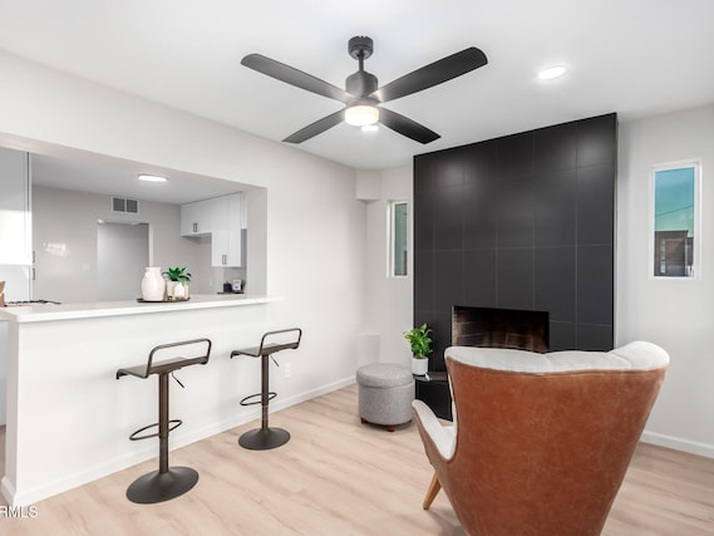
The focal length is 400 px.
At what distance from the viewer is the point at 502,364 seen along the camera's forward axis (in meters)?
1.48

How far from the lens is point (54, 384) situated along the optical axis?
2.35 metres

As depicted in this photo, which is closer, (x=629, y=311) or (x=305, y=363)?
(x=629, y=311)

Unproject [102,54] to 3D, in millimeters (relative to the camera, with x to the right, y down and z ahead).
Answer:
(-1426, -1194, 2195)

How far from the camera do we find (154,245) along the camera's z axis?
6.35 meters

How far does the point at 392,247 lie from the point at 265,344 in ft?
6.59

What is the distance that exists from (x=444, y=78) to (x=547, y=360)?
129 centimetres

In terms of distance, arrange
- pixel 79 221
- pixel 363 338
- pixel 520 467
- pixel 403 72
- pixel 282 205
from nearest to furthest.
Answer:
pixel 520 467 < pixel 403 72 < pixel 282 205 < pixel 363 338 < pixel 79 221

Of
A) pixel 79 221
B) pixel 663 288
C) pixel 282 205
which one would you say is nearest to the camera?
pixel 663 288

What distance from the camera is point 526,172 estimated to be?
136 inches

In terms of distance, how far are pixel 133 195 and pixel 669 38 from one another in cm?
625

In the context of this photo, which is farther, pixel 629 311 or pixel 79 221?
pixel 79 221

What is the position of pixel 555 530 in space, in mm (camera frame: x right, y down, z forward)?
(778, 1029, 1572)

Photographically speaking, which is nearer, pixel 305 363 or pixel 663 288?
pixel 663 288

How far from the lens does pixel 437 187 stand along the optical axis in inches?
158

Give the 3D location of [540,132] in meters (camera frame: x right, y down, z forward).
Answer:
(1.55, -1.15, 3.39)

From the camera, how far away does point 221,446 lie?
119 inches

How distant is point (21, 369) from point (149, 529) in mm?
1151

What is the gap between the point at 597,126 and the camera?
3.10 m

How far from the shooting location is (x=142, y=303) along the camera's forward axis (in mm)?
2863

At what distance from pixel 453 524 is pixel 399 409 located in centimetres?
122

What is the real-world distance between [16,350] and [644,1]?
11.9 ft

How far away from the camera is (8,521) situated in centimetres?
207
